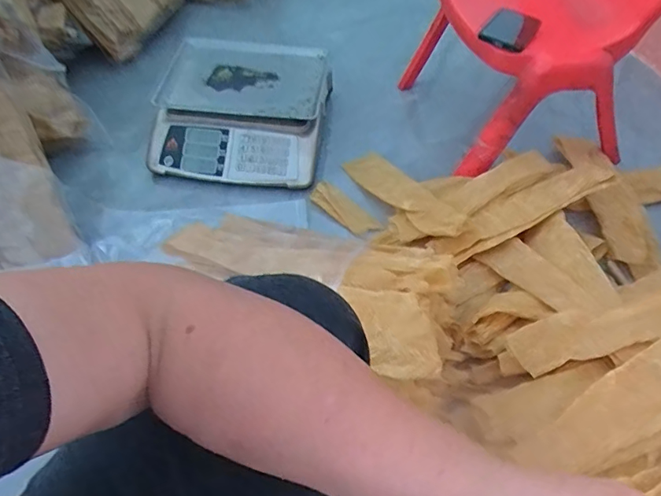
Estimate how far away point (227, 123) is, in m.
1.01
